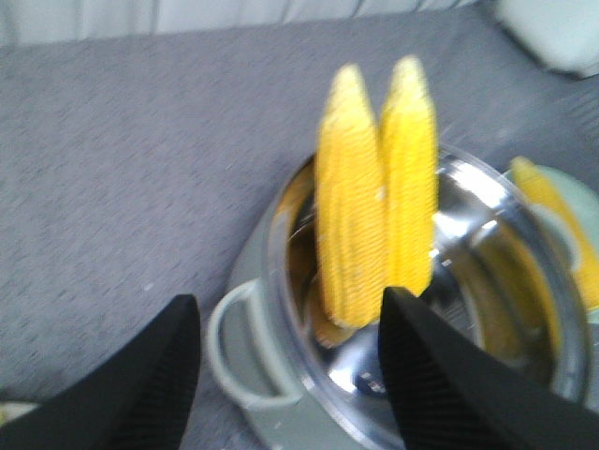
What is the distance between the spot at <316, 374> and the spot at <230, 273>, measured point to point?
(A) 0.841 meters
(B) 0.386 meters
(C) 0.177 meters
C
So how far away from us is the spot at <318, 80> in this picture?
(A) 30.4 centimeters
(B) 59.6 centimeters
B
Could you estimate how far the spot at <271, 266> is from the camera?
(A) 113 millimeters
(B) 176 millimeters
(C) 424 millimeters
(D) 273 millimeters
D
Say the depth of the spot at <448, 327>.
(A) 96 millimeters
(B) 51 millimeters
A
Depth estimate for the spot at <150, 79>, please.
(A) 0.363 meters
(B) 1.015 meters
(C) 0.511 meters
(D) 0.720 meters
C
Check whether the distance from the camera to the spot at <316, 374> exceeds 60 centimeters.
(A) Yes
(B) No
B
